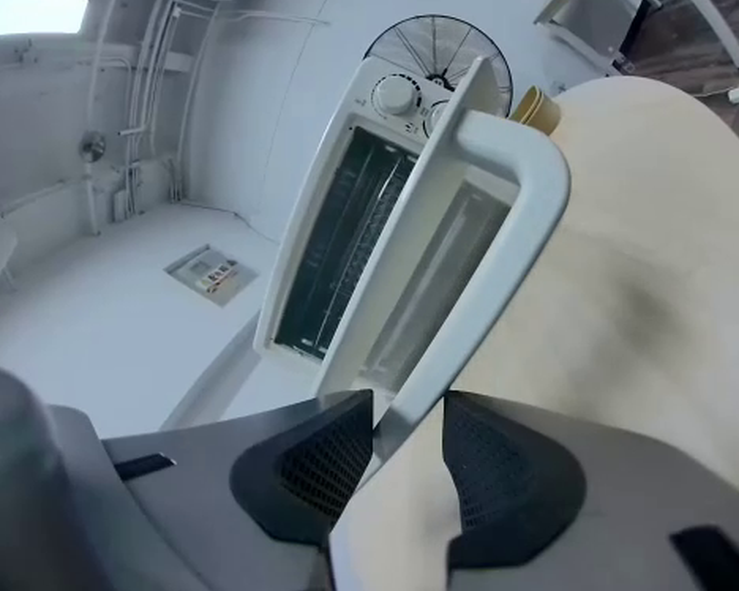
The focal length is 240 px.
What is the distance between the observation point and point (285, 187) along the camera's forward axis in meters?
1.775

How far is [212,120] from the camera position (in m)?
1.589

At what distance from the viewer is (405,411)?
0.103 meters

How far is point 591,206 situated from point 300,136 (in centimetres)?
190.0

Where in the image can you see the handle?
(537, 203)

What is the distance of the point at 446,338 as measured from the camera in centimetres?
9.0

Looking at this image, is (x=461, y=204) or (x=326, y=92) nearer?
(x=461, y=204)

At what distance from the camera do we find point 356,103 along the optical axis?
21.2 cm

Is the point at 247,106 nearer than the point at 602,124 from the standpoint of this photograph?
No

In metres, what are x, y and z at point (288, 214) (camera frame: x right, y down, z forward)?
(-0.685, -0.655, 1.889)

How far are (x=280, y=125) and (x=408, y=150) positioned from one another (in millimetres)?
1841

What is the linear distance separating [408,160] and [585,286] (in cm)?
23.2

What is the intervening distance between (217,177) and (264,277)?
1116 millimetres

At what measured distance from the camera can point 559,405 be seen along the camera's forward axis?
121 millimetres

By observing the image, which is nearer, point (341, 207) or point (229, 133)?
point (341, 207)

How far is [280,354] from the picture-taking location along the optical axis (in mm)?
353

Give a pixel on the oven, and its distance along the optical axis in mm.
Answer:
(337,236), 290 mm

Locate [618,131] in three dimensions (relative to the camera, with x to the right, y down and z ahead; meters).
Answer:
(0.231, -0.155, 0.119)

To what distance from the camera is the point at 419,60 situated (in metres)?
0.816
